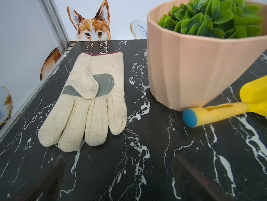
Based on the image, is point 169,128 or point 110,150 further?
point 169,128

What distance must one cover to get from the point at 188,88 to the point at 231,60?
0.152 ft

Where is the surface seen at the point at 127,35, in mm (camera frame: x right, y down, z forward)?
(-24, -216, 394)

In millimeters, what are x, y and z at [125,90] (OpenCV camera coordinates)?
(-19, -21, 237)

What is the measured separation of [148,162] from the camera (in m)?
0.155

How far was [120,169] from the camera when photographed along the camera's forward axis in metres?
0.148

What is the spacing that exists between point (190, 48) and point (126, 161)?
0.145 m

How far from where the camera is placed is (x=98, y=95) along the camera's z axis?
21.5 centimetres

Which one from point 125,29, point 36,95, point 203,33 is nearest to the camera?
point 203,33

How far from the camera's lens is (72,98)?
205 millimetres

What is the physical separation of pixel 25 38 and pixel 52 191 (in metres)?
0.372

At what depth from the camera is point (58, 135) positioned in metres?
0.161

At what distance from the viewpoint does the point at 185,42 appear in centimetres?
11.0

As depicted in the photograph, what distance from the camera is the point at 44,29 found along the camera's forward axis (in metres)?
0.317

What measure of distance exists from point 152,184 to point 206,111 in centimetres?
11.5

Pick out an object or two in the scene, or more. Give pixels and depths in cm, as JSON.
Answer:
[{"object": "green plant", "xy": [210, 17], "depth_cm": 14.5}, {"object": "cream work glove", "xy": [91, 97], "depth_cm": 20.5}, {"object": "yellow toy shovel", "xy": [233, 109], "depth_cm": 18.6}]

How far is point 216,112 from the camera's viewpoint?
173 mm

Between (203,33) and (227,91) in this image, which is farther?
(227,91)
